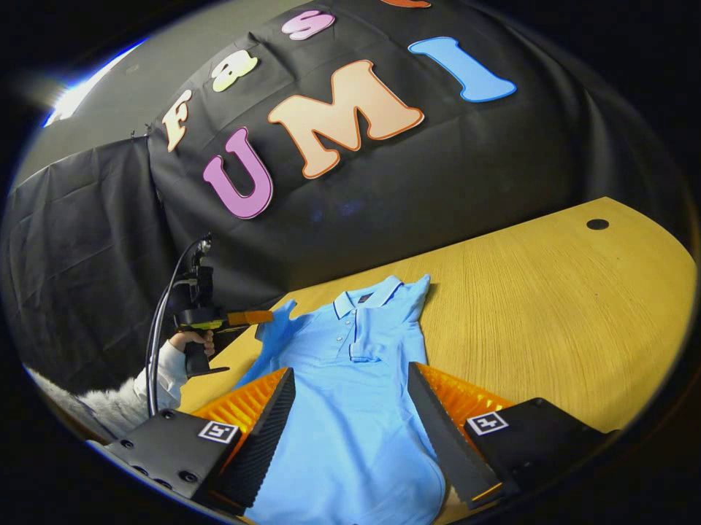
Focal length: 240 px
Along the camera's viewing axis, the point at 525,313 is 24.1 centimeters out.
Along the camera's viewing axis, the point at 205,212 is 75.3 centimeters out.
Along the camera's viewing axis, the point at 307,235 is 69.2 centimeters out.
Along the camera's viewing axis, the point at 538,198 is 43.0 centimeters out.
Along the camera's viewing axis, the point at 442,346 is 27.0 centimeters out.
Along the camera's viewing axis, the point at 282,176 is 62.0 centimeters out.
